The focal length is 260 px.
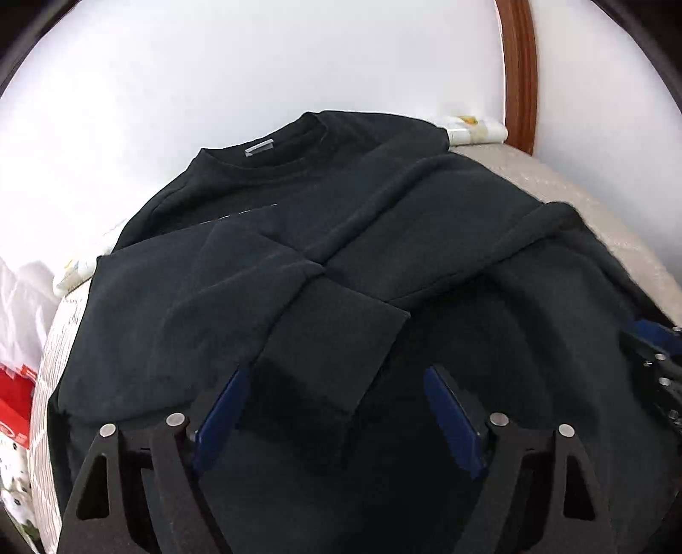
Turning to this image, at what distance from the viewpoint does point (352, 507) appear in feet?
0.318

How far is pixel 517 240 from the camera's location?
0.171 m

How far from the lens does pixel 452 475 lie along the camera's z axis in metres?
0.098

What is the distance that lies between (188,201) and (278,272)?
20.1 cm

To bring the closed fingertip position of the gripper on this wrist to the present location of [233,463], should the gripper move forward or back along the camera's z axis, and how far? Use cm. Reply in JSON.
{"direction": "back", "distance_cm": 1.9}

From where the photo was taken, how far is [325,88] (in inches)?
11.23

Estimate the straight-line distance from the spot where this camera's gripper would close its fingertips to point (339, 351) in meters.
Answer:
0.011

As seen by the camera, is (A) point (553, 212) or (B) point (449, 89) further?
(B) point (449, 89)

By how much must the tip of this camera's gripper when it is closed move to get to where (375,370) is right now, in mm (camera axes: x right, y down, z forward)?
(21, 6, 3)

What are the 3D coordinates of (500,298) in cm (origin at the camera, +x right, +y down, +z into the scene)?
(11.0, 0.3, 15.1)

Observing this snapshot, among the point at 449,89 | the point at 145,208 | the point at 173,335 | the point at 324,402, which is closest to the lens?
the point at 324,402

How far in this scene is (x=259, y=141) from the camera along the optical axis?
287 mm

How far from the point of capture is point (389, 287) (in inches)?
6.71

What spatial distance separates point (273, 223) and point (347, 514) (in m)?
0.238

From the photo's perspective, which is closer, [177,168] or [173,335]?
[173,335]

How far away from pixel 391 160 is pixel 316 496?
1.027 feet

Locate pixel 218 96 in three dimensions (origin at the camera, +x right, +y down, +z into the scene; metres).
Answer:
(-0.156, -0.261, 0.244)

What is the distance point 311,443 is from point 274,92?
1.267 feet

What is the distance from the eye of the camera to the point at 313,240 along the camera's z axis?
21.2 cm

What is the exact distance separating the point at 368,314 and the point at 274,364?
61mm

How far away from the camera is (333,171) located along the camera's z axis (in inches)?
11.54

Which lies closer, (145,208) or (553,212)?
(553,212)

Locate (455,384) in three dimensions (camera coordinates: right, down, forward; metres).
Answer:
(0.046, 0.035, 0.090)

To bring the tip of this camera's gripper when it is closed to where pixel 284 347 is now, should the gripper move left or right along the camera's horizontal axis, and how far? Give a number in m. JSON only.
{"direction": "left", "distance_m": 0.029}

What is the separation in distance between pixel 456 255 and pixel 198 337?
188 millimetres

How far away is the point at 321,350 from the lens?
143mm

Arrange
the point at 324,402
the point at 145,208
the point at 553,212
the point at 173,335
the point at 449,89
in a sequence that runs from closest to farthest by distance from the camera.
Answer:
the point at 324,402 < the point at 173,335 < the point at 553,212 < the point at 145,208 < the point at 449,89
